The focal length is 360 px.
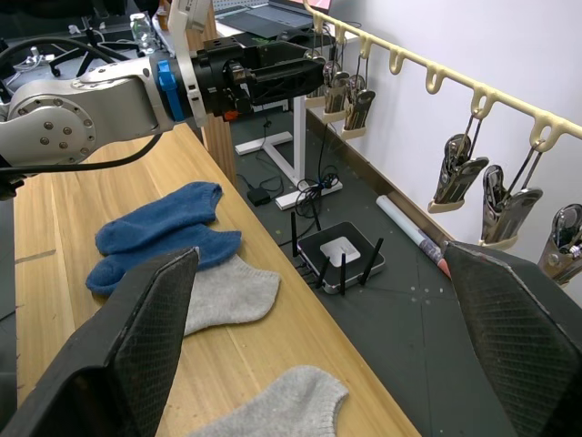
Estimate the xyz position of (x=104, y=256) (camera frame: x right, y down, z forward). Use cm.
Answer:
(-24.1, 5.2, 45.2)

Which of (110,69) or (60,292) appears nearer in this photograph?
(110,69)

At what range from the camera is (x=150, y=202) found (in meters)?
0.504

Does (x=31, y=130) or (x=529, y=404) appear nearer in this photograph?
(x=529, y=404)

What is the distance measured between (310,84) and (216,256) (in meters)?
0.221

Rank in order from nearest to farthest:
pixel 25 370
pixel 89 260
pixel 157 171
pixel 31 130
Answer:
1. pixel 31 130
2. pixel 25 370
3. pixel 89 260
4. pixel 157 171

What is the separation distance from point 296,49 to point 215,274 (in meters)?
0.251

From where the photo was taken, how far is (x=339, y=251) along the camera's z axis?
122.7 centimetres

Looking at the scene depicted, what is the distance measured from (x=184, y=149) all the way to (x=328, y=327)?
16.61 inches

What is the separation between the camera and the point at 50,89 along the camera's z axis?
0.843 ft

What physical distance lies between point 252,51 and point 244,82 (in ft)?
0.117

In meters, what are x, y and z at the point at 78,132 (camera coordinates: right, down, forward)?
(-0.162, -0.063, 0.266)

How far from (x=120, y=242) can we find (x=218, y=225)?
0.405 feet

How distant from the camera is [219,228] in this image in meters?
0.471

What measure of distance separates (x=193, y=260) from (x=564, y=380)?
0.289ft

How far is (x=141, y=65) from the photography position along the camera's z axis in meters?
0.284

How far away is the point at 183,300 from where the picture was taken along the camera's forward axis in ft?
0.304

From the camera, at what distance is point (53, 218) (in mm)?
517

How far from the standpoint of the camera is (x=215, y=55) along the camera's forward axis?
11.19 inches

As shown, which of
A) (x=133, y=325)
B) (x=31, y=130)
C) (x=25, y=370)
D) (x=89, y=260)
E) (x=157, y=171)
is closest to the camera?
(x=133, y=325)

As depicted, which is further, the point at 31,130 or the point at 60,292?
the point at 60,292

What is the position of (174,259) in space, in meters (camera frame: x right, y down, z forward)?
(-0.030, 0.011, 0.090)

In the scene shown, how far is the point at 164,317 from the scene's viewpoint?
78mm
